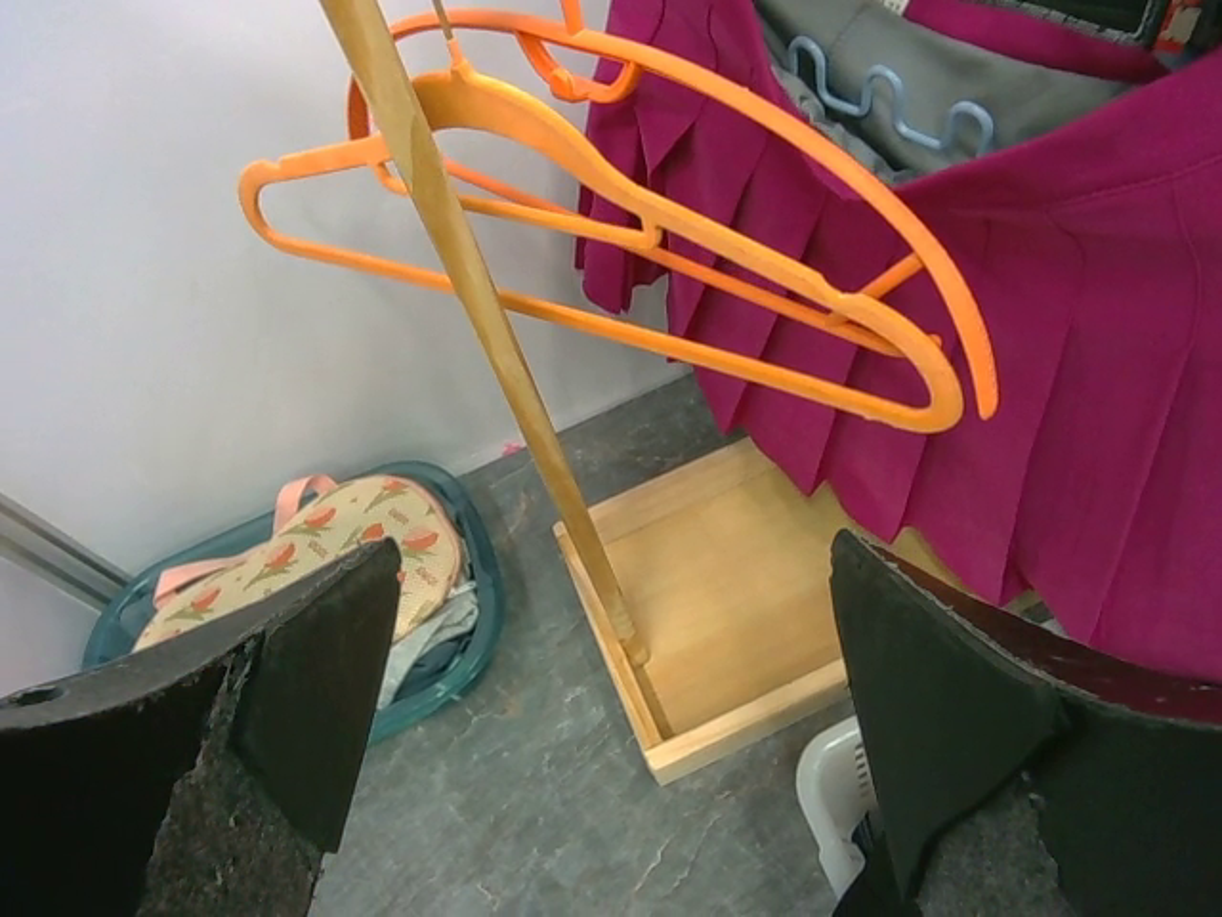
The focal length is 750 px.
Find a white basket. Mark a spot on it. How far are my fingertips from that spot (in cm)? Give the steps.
Where the fingertips would meet: pixel (613, 555), depth ≈ 14.9 cm
White basket: pixel (837, 797), depth ≈ 46.3 cm
Ahead = object depth - fingertip depth = 46.3 - 14.9 = 31.4 cm
Right of the fingertips ≈ 13.6 cm
Down from the fingertips ≈ 19.1 cm
Total distance = sqrt(ahead^2 + right^2 + down^2) = sqrt(31.4^2 + 13.6^2 + 19.1^2) = 39.2 cm
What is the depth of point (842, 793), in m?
0.466
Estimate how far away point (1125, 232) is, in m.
0.313
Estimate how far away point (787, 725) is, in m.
0.592
